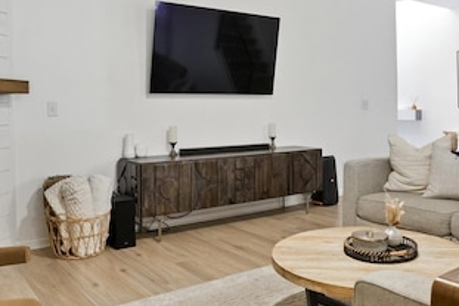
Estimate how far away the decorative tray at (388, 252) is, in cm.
215.0
